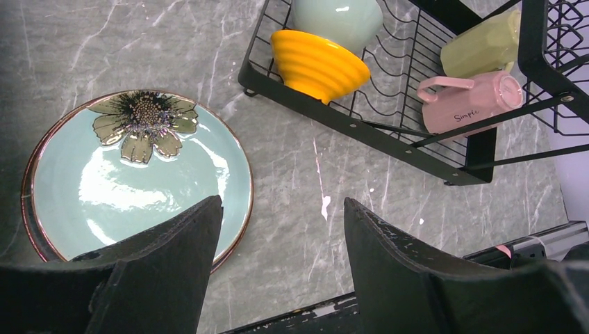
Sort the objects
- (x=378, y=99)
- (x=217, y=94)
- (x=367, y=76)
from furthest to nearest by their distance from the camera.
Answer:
(x=378, y=99) → (x=217, y=94) → (x=367, y=76)

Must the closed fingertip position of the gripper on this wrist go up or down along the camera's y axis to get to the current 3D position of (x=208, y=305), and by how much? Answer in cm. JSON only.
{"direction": "down", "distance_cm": 13.6}

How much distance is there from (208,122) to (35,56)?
183 mm

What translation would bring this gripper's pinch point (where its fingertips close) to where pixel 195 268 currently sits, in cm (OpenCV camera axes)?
(-3.0, 1.9, -3.9)

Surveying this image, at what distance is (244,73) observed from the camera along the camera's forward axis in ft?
1.13

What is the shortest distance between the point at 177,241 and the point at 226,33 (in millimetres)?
362

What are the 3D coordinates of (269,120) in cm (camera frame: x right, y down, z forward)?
(-3.2, -6.5, 39.8)

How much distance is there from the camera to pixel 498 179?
0.57 metres

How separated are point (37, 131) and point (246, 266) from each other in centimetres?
25.8

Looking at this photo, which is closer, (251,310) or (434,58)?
(251,310)

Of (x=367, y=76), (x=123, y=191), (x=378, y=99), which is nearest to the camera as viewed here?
(x=123, y=191)

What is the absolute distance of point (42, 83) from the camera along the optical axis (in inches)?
11.92

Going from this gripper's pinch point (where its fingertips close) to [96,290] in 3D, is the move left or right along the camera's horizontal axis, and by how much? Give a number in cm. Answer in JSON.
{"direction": "left", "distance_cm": 3.1}

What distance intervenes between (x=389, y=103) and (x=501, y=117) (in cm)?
20.2

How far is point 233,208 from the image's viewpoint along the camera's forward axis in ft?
1.09

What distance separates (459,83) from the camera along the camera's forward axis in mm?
414

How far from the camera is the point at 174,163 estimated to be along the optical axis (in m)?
0.33

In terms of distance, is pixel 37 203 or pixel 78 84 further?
pixel 78 84

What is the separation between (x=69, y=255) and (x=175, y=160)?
0.13 m

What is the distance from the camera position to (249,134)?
38.4 centimetres

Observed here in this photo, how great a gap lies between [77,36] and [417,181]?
495mm

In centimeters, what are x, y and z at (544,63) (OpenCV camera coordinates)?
(19.4, -8.1, 22.9)

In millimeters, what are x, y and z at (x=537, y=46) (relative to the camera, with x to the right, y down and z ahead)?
(189, -94, 230)

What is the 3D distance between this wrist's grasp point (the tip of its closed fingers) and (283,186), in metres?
0.24

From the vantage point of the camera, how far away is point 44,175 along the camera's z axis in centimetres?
26.7

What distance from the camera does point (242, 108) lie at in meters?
0.39

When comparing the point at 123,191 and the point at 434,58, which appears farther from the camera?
the point at 434,58
